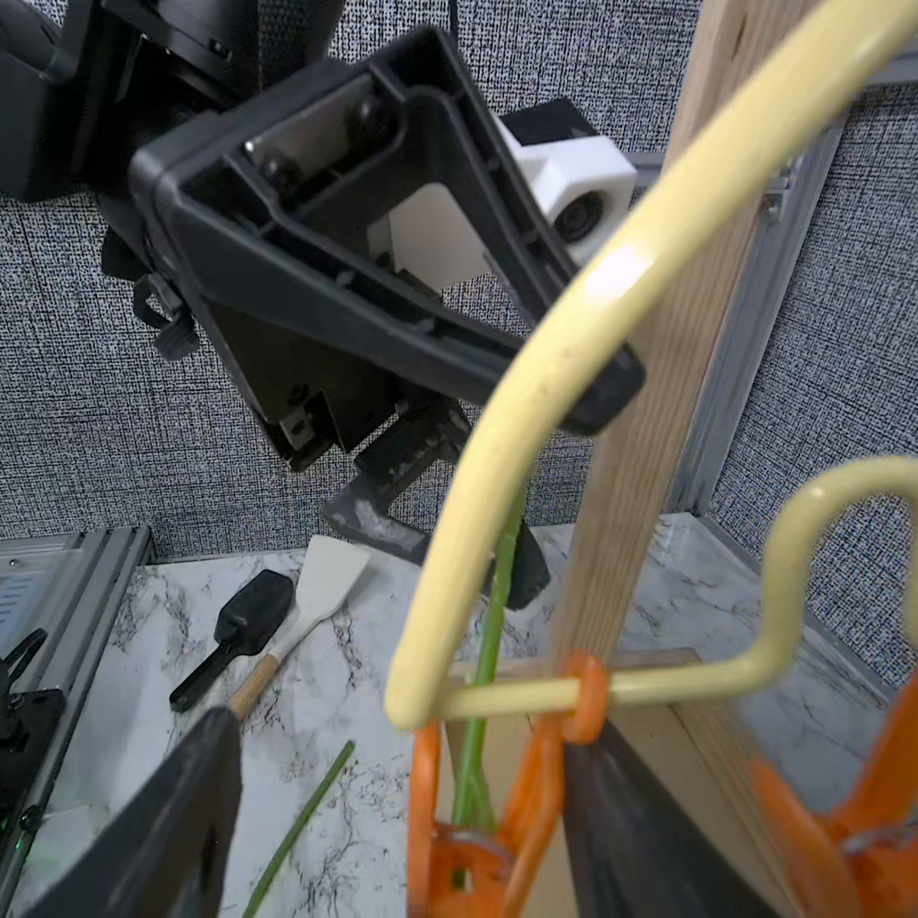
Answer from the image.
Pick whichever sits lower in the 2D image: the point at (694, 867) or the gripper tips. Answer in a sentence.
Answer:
The point at (694, 867) is lower in the 2D image.
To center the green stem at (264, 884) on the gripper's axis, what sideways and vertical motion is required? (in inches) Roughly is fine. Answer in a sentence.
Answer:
Aligning the claw with the green stem at (264, 884) in the end effector's frame takes 3 in to the left and 12 in down.
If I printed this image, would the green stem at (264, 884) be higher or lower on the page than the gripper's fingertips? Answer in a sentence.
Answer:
The green stem at (264, 884) is lower in the image.
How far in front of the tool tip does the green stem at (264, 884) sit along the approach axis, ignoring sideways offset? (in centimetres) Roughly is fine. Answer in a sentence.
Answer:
The gripper's remaining advance to be level with the green stem at (264, 884) is 12 cm.
